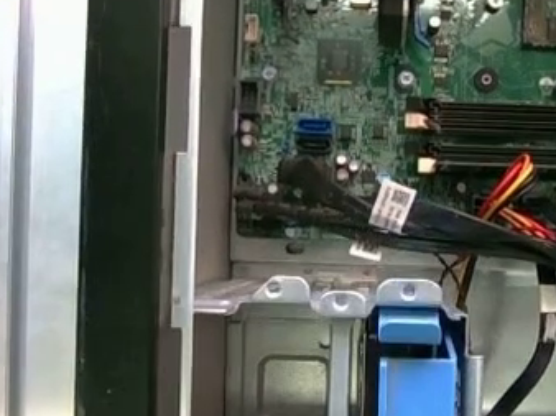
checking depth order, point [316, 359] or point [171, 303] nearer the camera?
Out of point [316, 359] and point [171, 303], closest to the camera is point [171, 303].
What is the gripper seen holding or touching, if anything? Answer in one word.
nothing
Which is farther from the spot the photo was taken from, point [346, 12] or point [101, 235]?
From the camera's viewpoint, the farther of point [346, 12] and point [101, 235] is point [346, 12].
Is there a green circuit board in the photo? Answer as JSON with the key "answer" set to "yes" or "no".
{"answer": "yes"}
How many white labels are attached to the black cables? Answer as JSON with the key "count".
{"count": 2}
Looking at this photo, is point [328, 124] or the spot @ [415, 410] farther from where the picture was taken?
When point [328, 124] and the spot @ [415, 410] are compared by camera distance, the farther is point [328, 124].
